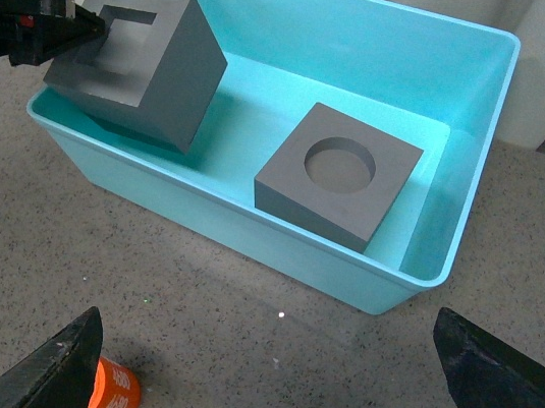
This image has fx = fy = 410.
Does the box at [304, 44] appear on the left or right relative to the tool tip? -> Right.
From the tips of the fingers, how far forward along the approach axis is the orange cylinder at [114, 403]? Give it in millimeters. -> 86 millimeters.
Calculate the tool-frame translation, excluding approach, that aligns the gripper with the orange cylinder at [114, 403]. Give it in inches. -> Left by 3.1 inches, down by 5.9 inches.
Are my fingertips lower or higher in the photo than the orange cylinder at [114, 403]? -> Higher.
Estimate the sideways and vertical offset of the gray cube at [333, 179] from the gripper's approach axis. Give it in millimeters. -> Right by 70 millimeters, down by 49 millimeters.
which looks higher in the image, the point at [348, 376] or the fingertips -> The fingertips.
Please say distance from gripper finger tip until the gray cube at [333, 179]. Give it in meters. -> 0.218 meters.
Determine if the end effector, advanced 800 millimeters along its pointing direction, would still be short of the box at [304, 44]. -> Nope.
